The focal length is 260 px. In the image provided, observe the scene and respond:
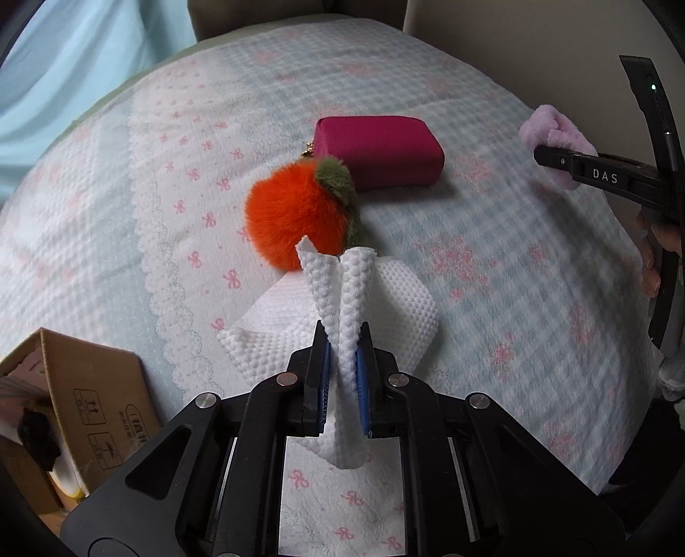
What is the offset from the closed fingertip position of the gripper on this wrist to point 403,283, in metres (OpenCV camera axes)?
(0.036, -0.022, 0.023)

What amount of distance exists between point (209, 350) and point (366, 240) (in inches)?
5.65

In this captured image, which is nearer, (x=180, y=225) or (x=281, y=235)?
(x=281, y=235)

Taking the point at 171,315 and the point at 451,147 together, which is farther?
the point at 451,147

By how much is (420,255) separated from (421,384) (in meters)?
0.135

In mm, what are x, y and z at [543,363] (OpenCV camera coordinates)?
(165, 84, 159)

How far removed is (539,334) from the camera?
0.168 m

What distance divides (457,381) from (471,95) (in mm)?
360

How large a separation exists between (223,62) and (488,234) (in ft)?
1.502

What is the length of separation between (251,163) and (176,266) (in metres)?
0.117

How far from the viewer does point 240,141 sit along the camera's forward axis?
0.776ft

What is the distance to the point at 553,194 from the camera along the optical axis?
229 mm

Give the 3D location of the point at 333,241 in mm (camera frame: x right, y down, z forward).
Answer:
(-6, -12, 160)

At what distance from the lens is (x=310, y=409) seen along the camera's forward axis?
0.067 m

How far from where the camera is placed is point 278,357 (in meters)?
0.123

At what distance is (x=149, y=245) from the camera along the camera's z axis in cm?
19.3

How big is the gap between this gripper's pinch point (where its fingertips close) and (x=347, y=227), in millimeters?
64

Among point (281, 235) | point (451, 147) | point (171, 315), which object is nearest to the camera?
point (281, 235)

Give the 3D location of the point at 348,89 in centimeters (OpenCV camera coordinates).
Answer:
(0.7, -21.1, 27.4)

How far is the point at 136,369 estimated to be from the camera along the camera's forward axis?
14.6 centimetres

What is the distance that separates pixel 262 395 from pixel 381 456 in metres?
0.125

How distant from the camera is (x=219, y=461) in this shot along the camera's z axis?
52 mm

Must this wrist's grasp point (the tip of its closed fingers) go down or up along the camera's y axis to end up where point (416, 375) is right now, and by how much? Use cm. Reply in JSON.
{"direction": "down", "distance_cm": 4.3}

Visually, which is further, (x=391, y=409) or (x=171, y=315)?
(x=171, y=315)

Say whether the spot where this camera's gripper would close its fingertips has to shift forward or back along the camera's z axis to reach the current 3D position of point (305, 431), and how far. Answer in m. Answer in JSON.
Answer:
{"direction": "back", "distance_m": 0.066}

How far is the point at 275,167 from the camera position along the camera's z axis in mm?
225

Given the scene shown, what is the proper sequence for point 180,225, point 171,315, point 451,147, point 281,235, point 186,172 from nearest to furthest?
point 281,235, point 171,315, point 180,225, point 186,172, point 451,147
